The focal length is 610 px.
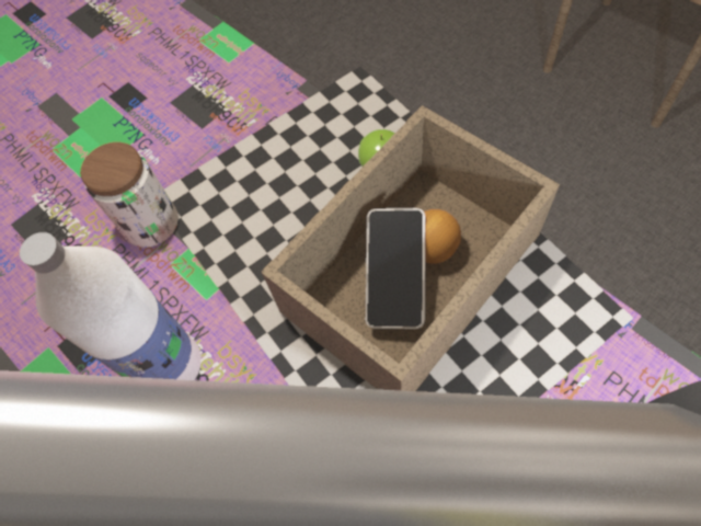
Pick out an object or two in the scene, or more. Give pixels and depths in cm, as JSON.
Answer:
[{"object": "phone", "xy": [395, 269], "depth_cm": 75.0}, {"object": "bottle", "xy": [107, 310], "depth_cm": 55.2}, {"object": "jar", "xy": [129, 193], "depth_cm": 74.9}]

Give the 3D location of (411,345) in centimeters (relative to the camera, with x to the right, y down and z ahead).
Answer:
(7.6, 10.3, 76.2)

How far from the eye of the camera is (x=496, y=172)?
75.8 centimetres

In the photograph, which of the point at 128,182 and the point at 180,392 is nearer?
the point at 180,392

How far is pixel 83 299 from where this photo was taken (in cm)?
53.6

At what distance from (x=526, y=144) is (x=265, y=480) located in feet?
5.867

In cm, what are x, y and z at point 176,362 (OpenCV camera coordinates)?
(-20.0, 11.4, 70.4)

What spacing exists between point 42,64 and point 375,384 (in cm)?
79.4

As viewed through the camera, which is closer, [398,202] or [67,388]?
[67,388]

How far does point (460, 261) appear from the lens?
31.85 inches

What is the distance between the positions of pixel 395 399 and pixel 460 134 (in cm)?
54.1

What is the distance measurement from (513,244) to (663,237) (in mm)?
1222

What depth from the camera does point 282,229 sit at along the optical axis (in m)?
0.854

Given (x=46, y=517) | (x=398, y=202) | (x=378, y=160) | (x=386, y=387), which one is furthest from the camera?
(x=398, y=202)

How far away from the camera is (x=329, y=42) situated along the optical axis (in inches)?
84.04

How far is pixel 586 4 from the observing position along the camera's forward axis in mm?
2125

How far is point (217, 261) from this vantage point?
83.9cm

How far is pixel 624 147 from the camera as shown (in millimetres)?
1849
